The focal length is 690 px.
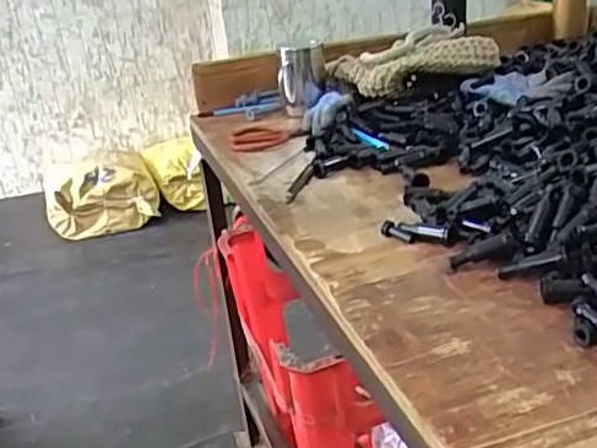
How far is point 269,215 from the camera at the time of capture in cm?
81.9

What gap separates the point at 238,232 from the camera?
122.6 centimetres

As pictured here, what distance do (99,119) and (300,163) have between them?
2.026 m

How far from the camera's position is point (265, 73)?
1176 mm

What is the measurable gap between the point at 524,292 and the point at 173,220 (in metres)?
1.891

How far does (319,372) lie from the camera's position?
949 millimetres

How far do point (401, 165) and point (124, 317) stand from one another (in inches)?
53.87

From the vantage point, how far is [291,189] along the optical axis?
886 millimetres

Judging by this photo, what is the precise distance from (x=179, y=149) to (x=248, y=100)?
1.575 meters

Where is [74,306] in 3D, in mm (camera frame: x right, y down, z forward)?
(-681, 249, 2107)

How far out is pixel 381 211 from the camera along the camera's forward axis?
0.808m

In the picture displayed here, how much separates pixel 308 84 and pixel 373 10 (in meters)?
1.712

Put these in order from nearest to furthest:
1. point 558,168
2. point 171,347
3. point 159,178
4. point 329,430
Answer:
1. point 558,168
2. point 329,430
3. point 171,347
4. point 159,178

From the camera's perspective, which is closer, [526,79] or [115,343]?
[526,79]

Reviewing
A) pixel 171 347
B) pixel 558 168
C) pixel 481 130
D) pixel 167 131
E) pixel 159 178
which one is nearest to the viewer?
pixel 558 168

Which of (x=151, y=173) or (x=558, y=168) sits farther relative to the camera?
(x=151, y=173)

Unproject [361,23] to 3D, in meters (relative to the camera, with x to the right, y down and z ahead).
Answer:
(0.252, -0.804, 2.756)

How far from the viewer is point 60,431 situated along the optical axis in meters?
1.670

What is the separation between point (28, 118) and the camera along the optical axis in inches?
103.28

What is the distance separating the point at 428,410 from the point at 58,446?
1.263 metres

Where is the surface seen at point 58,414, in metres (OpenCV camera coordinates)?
(-0.582, 0.460, 1.684)

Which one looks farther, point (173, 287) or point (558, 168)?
point (173, 287)

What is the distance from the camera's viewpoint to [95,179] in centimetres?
234.7
